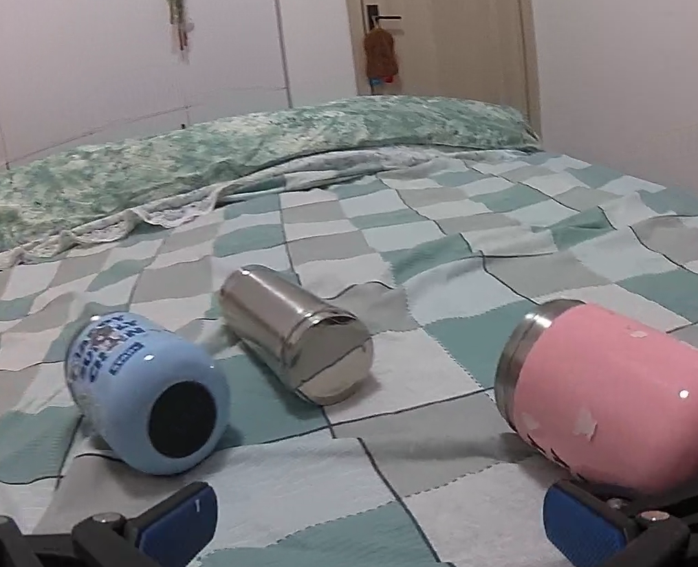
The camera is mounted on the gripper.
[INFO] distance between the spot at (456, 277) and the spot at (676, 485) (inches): 14.1
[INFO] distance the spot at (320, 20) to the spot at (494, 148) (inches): 53.2
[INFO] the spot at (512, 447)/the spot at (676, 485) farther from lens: spot at (512, 447)
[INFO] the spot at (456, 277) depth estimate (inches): 20.1
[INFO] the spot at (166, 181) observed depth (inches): 40.8
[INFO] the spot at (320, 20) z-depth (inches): 82.1
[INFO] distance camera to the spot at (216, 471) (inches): 11.1
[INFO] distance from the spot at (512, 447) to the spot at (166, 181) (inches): 37.8
